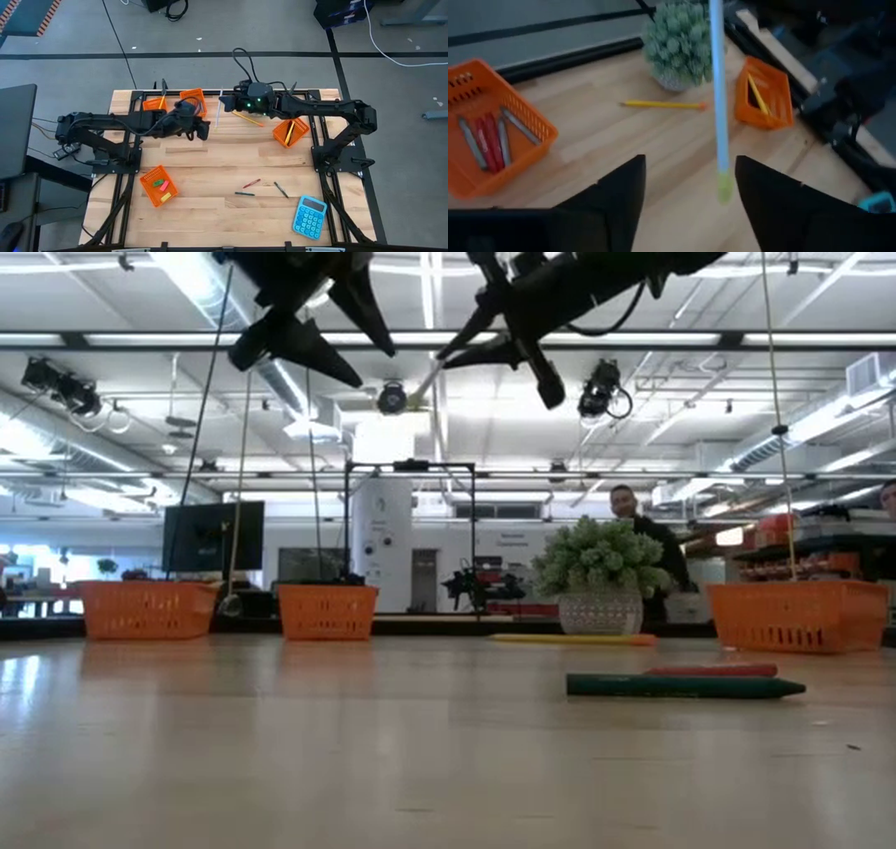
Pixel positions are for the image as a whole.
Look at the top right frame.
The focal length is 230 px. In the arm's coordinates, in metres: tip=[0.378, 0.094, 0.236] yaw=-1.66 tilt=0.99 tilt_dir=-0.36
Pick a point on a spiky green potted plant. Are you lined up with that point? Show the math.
Spiky green potted plant: at (679, 42)
Going straight down, the gripper lands at: (613, 237)
Error right in the picture ≈ 0.045 m
Error up in the picture ≈ 0.264 m
Picture right, in the arm's axes = (cos(yaw), sin(yaw)) = (cos(-1.66), sin(-1.66)) = (-0.089, -0.996)
Picture up, in the arm's axes = (-sin(yaw), cos(yaw)) = (0.996, -0.089)
Move = error right × picture right + error up × picture up = 0.045 × (-0.089, -0.996) + 0.264 × (0.996, -0.089) = (0.259, -0.068) m
Target = tip + move = (0.378, 0.094) + (0.259, -0.068) = (0.637, 0.026) m
Length of the move = √(0.259² + (-0.068)²) = 0.268 m
Lined up (within 0.02 m)? 0.268 ≥ 0.02, so no
